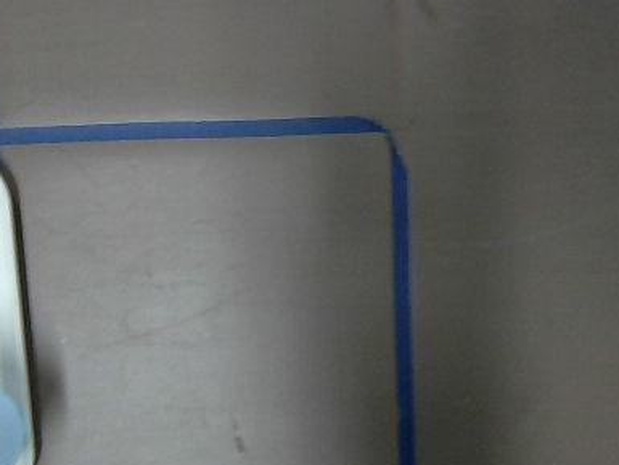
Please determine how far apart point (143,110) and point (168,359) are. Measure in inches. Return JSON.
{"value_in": 6}

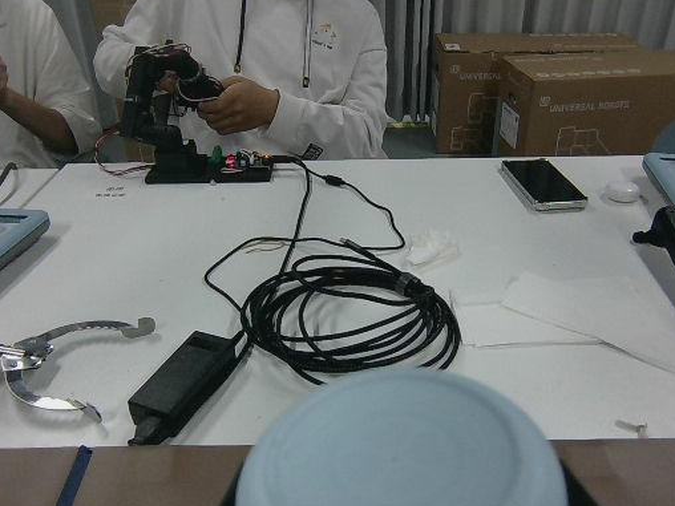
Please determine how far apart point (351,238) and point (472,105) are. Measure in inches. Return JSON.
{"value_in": 89}

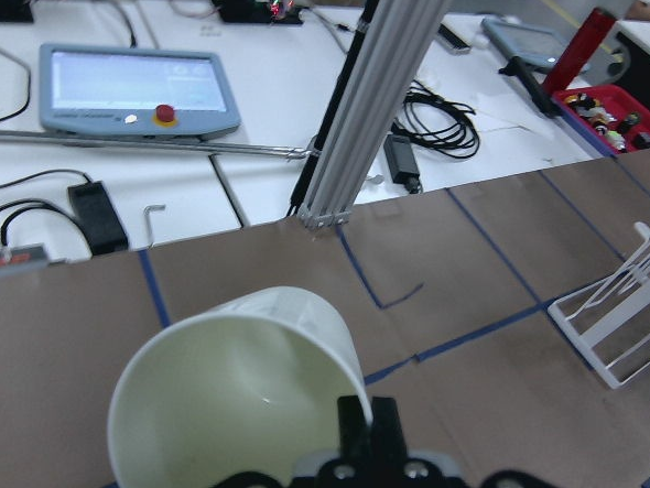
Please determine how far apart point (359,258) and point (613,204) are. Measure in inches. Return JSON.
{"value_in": 23}

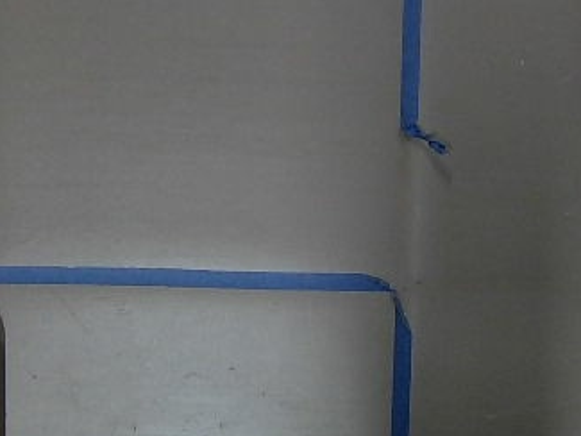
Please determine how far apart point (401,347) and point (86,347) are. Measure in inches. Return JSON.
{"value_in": 7}

